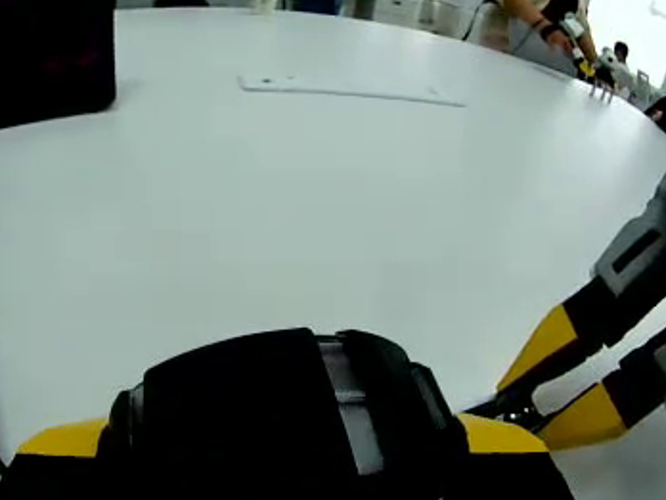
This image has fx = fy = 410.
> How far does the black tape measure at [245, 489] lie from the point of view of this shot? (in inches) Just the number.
2.5
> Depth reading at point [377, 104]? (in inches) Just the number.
17.7
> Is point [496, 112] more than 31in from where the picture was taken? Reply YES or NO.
NO
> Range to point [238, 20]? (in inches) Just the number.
28.8
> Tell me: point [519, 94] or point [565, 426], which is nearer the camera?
point [565, 426]
